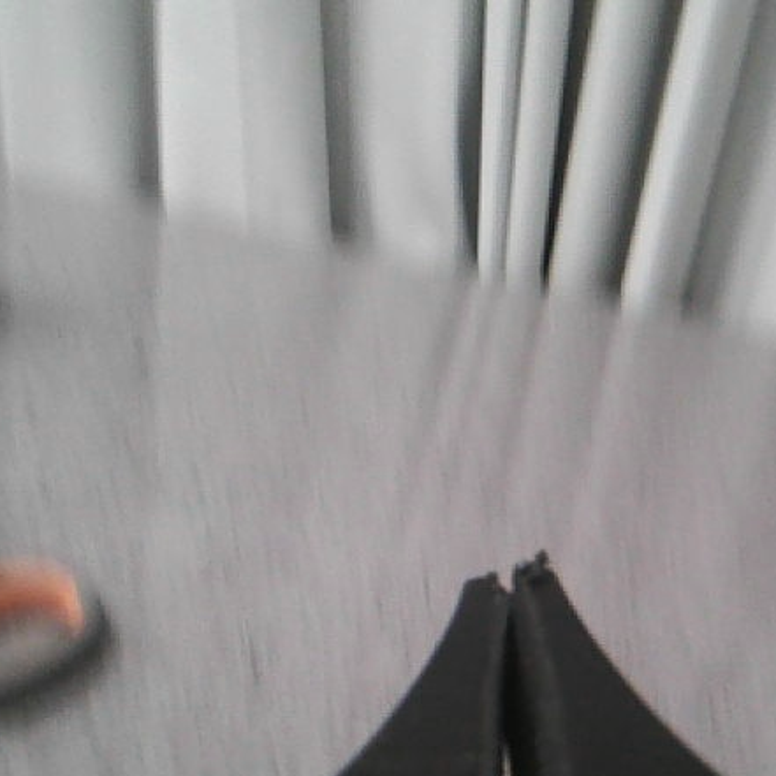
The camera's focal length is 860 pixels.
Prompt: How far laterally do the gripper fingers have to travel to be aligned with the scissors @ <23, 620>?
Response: left: 5.3 in

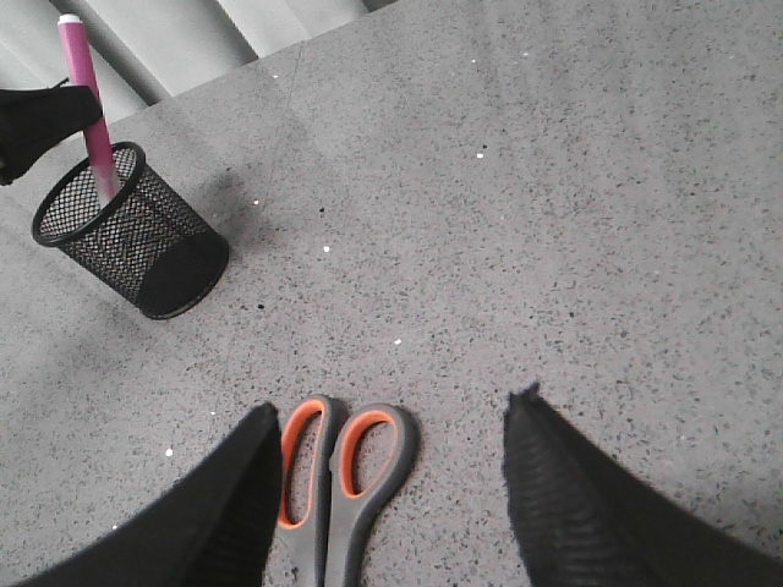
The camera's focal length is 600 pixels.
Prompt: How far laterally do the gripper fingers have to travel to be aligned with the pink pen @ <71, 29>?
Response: left: 7.3 in

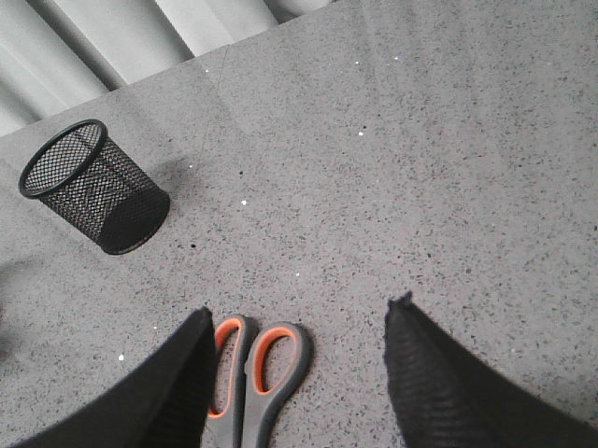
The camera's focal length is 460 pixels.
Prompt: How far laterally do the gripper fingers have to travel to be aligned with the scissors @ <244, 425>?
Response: left: 1.3 in

